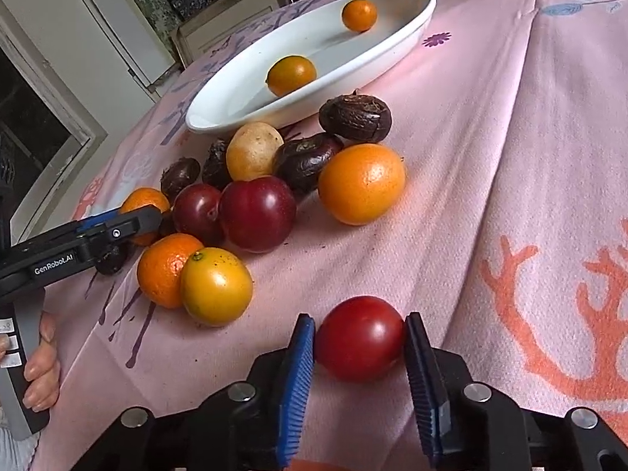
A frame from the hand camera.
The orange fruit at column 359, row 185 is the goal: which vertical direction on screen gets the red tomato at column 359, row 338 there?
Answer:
Up
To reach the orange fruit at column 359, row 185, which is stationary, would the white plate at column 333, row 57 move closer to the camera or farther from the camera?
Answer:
Closer
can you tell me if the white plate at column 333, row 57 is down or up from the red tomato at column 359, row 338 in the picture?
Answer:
Up
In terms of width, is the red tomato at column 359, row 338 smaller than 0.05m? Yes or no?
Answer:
Yes
